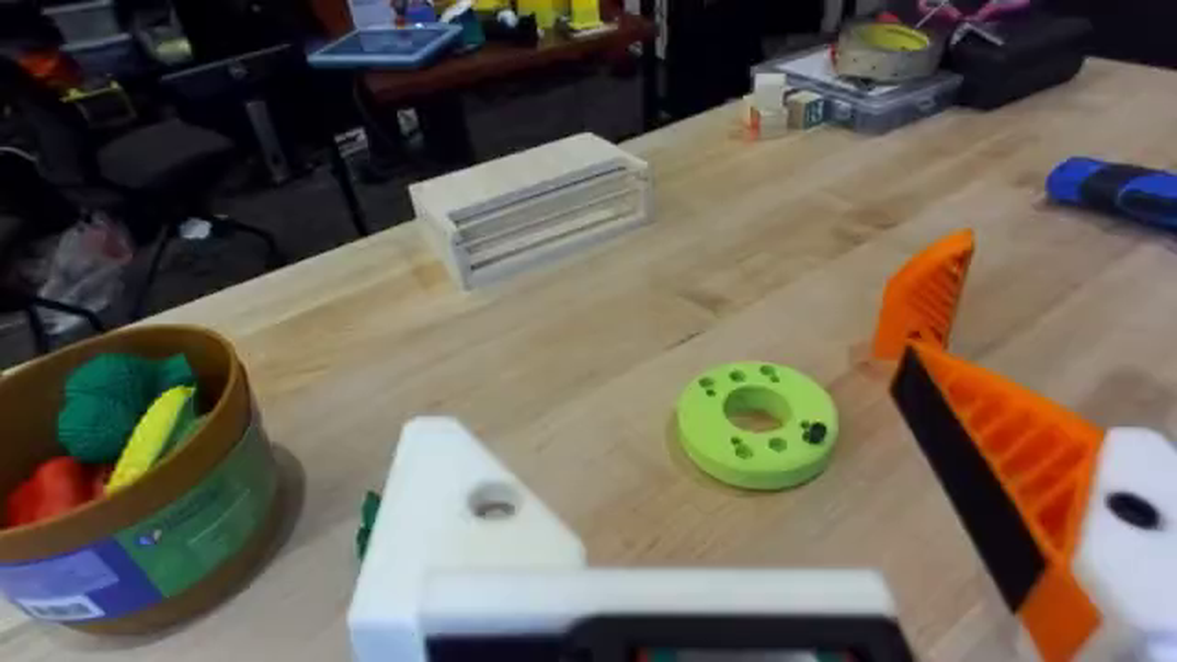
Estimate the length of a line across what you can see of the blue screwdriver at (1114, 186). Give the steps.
True size ≈ 3.7 cm
Edge pixels: (1109, 211), (1120, 165)
Size in pixels = √((1120 - 1109)² + (211 - 165)²) = 47 px
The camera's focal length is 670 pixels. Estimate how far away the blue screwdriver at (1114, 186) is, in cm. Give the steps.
Distance from the camera = focal length · true size / size in pixels = 670 · 3.7 / 47 = 52.7 cm
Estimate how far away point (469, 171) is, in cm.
60.7
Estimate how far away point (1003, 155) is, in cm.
63.6
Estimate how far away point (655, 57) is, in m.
2.75
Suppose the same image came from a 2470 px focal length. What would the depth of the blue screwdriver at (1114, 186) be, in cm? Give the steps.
Distance from the camera = focal length · true size / size in pixels = 2470 · 3.7 / 47 = 194.4 cm
